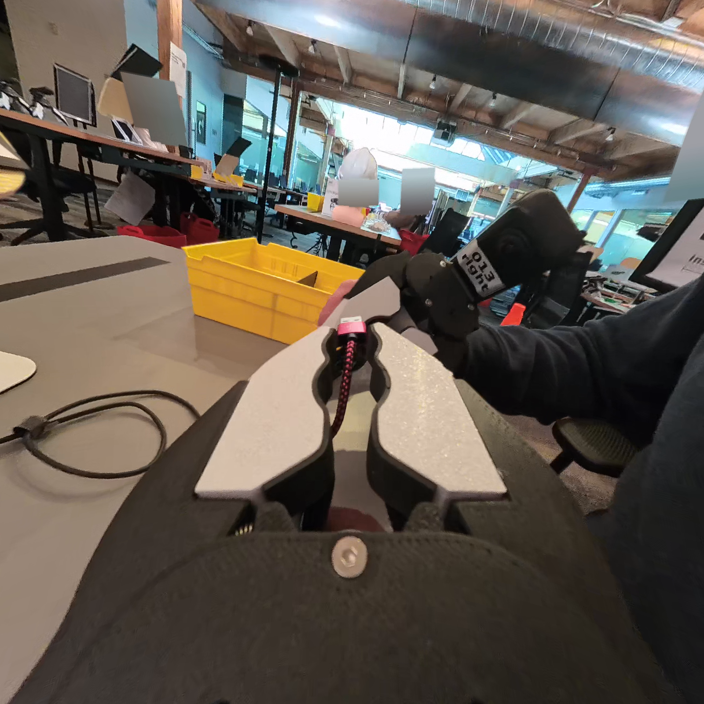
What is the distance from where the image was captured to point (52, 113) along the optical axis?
1.735m

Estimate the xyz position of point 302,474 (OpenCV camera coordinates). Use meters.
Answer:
(-0.011, 0.028, 0.067)

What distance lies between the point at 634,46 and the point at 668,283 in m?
3.880

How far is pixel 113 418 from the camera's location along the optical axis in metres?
0.261

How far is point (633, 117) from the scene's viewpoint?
3.293 m

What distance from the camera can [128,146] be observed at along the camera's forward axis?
1.848 metres

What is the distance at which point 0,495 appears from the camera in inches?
7.46

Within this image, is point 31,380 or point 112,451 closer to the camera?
point 112,451

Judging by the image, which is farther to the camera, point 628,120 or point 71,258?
point 628,120

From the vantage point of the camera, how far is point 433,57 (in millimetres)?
3249

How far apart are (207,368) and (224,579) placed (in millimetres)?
346

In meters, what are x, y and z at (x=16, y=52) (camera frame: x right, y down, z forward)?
(-5.533, -4.941, 4.869)

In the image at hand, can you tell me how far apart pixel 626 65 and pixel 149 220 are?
198.30 inches

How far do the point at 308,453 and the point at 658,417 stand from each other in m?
0.415

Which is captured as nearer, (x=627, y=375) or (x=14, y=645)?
(x=14, y=645)

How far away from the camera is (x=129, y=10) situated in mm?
4588

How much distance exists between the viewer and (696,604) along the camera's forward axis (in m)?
0.164

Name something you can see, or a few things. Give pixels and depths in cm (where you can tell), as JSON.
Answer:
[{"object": "yellow bin", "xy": [263, 285], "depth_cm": 41.0}, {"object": "braided cable", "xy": [343, 384]}, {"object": "grey tabletop", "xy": [95, 323], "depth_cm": 37.9}, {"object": "black lead", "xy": [32, 426], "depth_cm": 22.0}]
